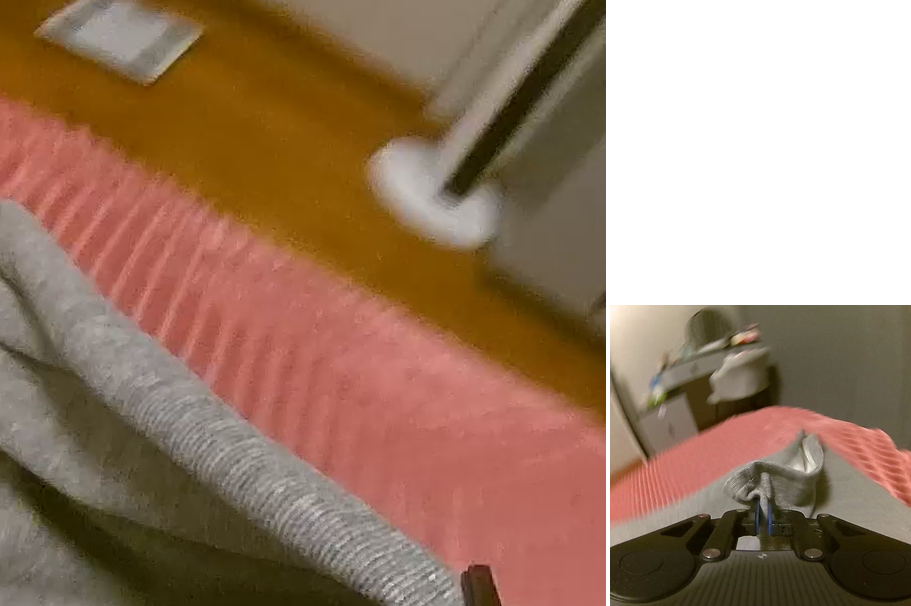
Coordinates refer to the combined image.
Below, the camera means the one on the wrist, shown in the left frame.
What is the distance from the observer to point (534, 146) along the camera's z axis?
1.515 metres

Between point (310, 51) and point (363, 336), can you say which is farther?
point (310, 51)

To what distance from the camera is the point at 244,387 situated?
0.366 meters

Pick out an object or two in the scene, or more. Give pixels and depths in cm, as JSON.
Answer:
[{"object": "bed", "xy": [254, 341], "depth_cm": 38.9}]

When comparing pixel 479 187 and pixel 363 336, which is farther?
pixel 479 187

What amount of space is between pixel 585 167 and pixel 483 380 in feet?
3.264

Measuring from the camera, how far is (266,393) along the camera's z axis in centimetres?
36.9

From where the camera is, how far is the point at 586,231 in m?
1.372

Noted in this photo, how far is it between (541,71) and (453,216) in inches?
13.81

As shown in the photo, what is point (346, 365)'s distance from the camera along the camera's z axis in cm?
40.2

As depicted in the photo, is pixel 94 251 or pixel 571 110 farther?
pixel 571 110

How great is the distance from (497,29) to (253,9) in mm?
587

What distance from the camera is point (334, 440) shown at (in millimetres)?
366

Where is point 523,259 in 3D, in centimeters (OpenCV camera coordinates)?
(42.4, -9.0, 144.7)

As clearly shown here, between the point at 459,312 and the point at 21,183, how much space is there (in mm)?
1084

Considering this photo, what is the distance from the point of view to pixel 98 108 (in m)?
1.374

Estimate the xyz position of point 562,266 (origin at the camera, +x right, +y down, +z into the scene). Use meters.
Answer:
(0.500, -0.079, 1.434)

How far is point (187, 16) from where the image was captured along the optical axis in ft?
5.639
